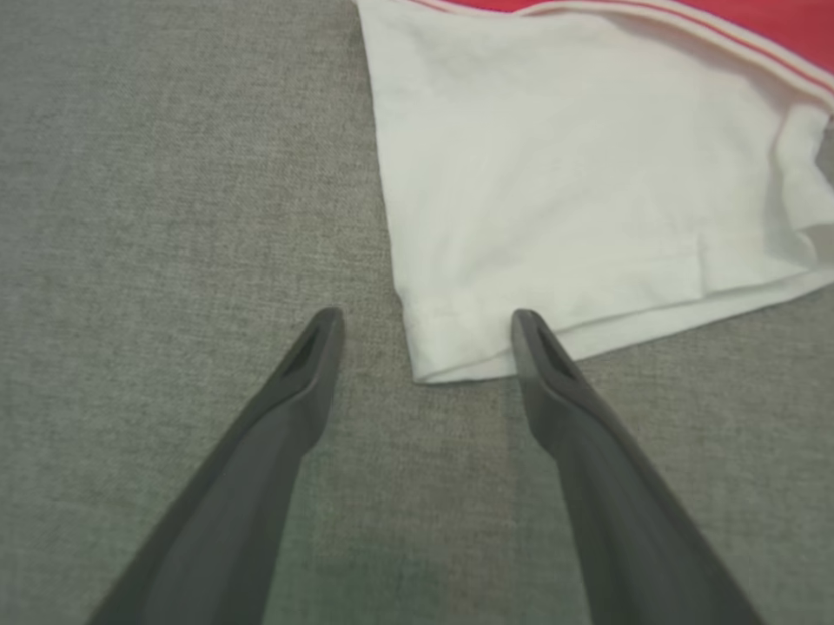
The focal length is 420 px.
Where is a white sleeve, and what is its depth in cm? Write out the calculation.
Location: (598, 191)
Edges: (383, 194), (825, 135)
Span in the image = √((825 - 383)² + (194 - 135)²) = 446 px
Real span ≈ 13.3 cm
Depth = focal length × real span / span in the image = 420 × 13.3 / 446 = 12.5 cm
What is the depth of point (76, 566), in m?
0.09
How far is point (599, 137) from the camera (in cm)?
12.4
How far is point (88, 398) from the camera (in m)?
0.10
